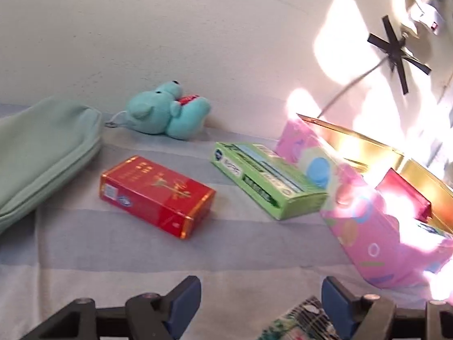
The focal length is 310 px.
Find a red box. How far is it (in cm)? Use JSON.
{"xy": [155, 196], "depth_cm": 23.1}
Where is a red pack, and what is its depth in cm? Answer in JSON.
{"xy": [404, 194], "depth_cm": 44.5}
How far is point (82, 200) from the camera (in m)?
0.22
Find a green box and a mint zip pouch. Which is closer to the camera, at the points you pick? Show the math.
Green box: at (268, 178), depth ≈ 32.0 cm
Mint zip pouch: at (17, 170), depth ≈ 18.6 cm
Comparison: 18.6 < 32.0
Closer to the camera: mint zip pouch
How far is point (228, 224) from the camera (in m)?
0.28
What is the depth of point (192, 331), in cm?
17.5
